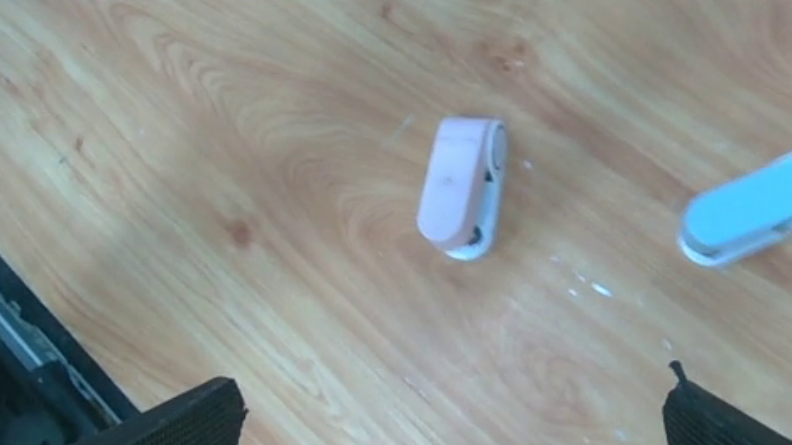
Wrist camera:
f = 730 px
<question>With 9in more along my pointing direction, would I still be short of the stapler @ (457, 214)?
Options: No | Yes</question>
<answer>No</answer>
